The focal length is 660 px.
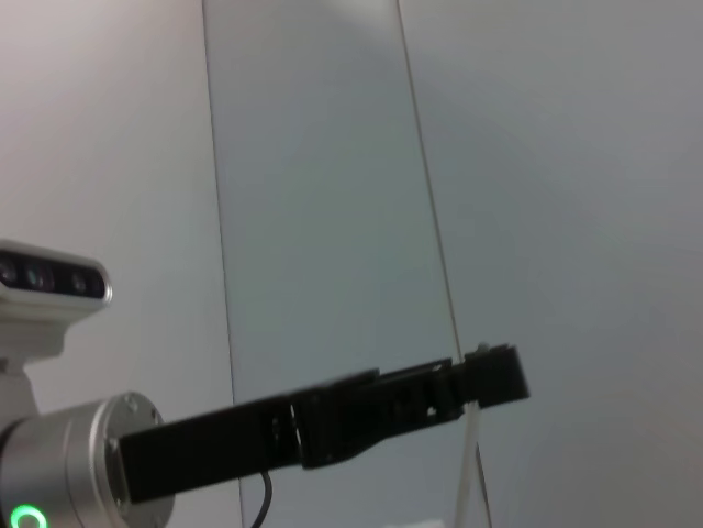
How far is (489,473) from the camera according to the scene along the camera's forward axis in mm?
589

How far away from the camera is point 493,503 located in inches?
23.01

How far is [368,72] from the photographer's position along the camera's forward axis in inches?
29.48

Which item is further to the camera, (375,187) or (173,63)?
(173,63)

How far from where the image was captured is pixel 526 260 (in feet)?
1.90

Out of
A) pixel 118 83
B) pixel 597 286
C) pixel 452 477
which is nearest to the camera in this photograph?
pixel 597 286

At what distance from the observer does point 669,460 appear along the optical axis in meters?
0.48

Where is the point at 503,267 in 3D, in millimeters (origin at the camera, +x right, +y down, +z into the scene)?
(130, 2, 596)

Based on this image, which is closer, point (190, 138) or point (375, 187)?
point (375, 187)

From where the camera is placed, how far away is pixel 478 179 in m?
0.62

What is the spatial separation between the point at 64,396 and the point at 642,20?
26.64 inches

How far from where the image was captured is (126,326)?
2.655ft

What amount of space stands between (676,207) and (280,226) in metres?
0.48

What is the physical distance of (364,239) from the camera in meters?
0.73

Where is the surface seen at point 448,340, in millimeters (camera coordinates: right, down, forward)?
(86, 71, 633)

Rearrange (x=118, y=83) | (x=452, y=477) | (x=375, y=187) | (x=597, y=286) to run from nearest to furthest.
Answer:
(x=597, y=286), (x=452, y=477), (x=375, y=187), (x=118, y=83)

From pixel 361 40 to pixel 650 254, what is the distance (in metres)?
0.42

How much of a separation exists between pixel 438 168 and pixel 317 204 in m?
0.18

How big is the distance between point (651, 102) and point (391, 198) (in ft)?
0.90

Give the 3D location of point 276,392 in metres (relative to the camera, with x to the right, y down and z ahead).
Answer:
(-0.101, 0.155, 0.816)

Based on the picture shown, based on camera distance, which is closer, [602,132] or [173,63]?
[602,132]

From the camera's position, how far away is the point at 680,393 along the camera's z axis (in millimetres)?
482

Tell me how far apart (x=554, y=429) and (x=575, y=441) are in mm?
19
